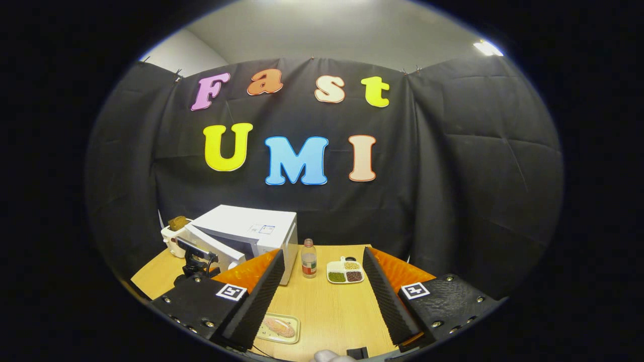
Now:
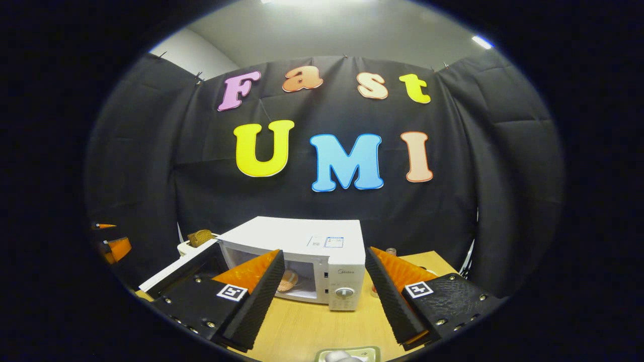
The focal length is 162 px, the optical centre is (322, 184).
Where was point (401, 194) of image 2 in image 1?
[343, 190]
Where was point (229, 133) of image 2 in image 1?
[199, 132]
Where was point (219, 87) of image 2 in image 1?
[193, 86]
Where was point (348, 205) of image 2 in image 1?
[296, 198]
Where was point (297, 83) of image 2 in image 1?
[260, 86]
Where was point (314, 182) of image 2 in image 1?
[267, 177]
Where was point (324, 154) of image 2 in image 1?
[276, 154]
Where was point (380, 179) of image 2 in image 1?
[324, 177]
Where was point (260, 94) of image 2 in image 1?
[227, 96]
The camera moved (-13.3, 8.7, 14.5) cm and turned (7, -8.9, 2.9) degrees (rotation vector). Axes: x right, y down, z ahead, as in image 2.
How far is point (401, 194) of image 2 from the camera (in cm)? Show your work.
Match in image 1: (343, 190)
Lens distortion: too large to triangulate
Estimated depth ≈ 72.8 cm
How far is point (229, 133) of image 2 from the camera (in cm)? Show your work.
Match in image 1: (199, 132)
Lens distortion: too large to triangulate
Estimated depth ≈ 73.4 cm
